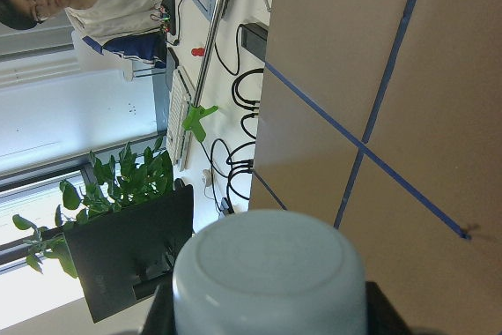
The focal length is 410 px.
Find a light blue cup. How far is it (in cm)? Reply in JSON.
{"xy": [270, 281], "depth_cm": 10.9}
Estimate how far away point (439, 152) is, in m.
0.423
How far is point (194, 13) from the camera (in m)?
1.046
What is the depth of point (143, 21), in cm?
151.2
